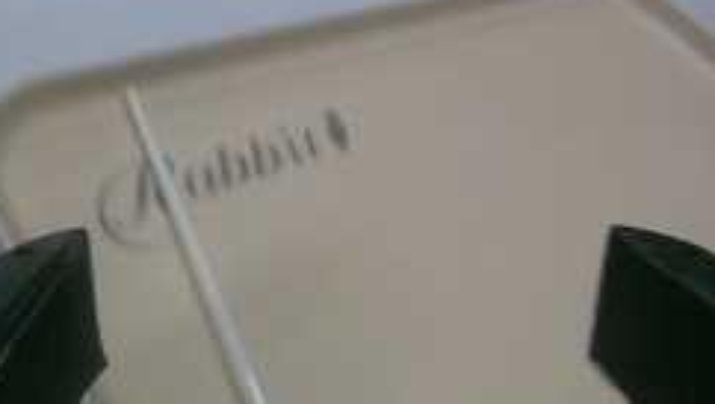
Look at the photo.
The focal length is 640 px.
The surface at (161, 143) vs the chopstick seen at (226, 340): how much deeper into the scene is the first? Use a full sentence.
Compared with the chopstick seen at (226, 340), the surface at (161, 143) is farther from the lens by 35 millimetres.
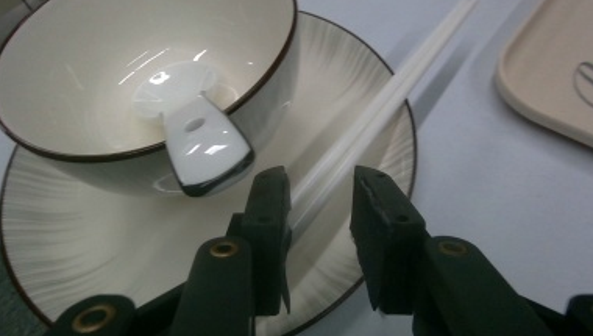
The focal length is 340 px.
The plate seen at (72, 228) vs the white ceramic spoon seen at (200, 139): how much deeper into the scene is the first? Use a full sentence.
Compared with the white ceramic spoon seen at (200, 139), the plate seen at (72, 228) is farther from the lens by 73 millimetres.
